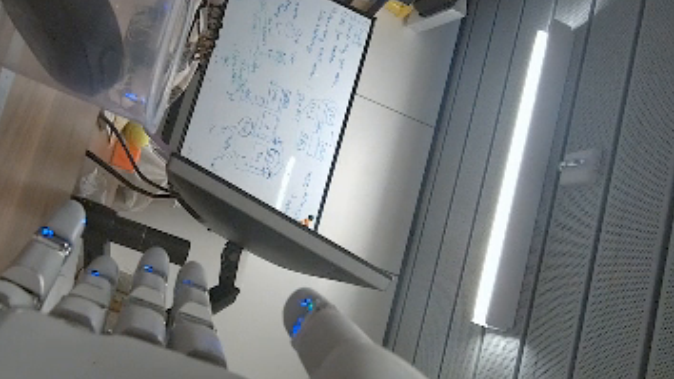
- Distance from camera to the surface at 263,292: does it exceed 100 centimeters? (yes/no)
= Yes.
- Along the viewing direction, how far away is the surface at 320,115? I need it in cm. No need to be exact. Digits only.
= 228
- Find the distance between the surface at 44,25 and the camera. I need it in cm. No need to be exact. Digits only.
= 15
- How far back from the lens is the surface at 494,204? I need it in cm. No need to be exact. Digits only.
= 222
